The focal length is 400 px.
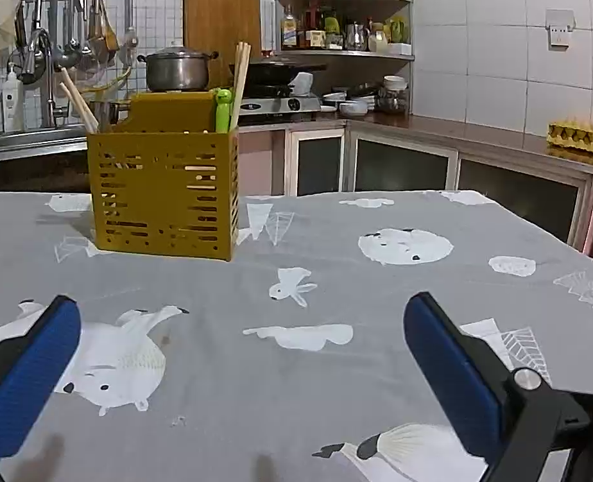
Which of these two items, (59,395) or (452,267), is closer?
(59,395)

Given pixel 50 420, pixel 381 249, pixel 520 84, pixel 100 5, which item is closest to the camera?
pixel 50 420

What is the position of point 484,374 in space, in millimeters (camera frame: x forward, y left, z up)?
(77, -42, -30)

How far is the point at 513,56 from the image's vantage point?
4.796ft

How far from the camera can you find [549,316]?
296 millimetres

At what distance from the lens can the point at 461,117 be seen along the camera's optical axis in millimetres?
1782

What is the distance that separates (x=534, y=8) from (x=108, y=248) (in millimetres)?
1853

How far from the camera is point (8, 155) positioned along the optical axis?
85.5 cm

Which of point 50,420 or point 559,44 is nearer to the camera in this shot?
point 50,420

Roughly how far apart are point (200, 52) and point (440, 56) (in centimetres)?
121.2

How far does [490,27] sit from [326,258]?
5.650 feet

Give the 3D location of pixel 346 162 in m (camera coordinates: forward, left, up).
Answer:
(1.669, -0.220, 0.333)

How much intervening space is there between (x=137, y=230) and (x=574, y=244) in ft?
3.93

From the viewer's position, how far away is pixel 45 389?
0.08 metres

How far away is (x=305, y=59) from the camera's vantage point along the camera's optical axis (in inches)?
77.25

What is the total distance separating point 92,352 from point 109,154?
0.21 metres

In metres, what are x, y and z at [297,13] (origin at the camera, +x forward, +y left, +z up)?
(1.863, -0.036, 1.203)

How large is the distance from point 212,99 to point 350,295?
254 mm

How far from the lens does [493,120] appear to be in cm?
165.2

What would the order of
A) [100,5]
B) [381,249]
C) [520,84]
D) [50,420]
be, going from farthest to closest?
1. [520,84]
2. [100,5]
3. [381,249]
4. [50,420]

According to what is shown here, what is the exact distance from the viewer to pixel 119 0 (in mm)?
1345

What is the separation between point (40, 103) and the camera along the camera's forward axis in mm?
1292

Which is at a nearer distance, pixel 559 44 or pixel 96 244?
pixel 96 244
